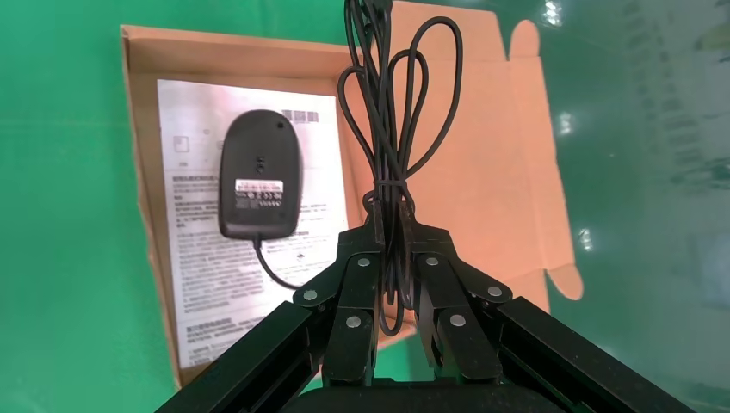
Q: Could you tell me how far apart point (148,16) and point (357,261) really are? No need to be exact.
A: approximately 298 mm
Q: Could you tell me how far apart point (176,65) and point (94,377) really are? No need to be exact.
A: approximately 225 mm
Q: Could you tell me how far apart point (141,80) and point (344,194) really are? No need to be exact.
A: approximately 186 mm
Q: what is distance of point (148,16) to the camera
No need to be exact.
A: approximately 295 mm
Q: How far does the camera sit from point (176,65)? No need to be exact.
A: approximately 285 mm
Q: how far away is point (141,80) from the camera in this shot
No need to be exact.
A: approximately 280 mm
